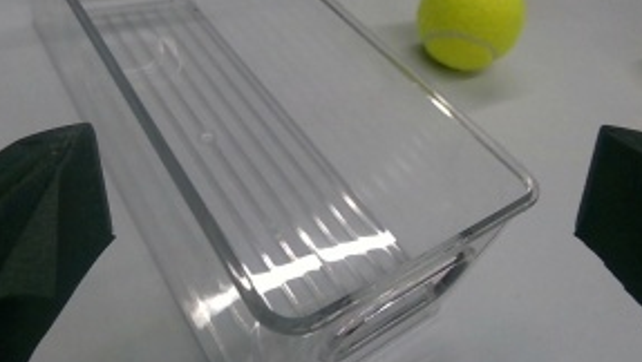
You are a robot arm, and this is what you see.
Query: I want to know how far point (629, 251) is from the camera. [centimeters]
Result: 8.5 cm
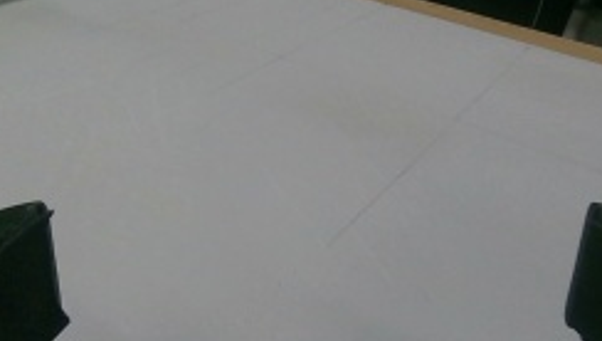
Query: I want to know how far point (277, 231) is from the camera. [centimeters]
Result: 21.7 cm
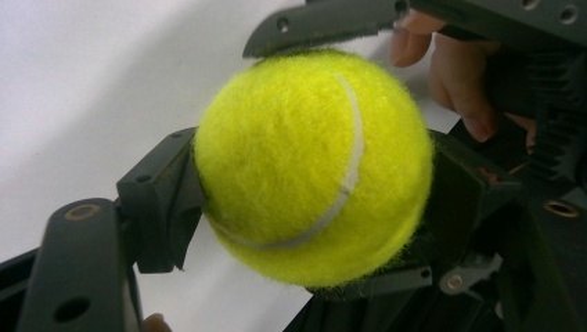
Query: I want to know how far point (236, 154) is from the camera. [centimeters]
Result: 8.4 cm
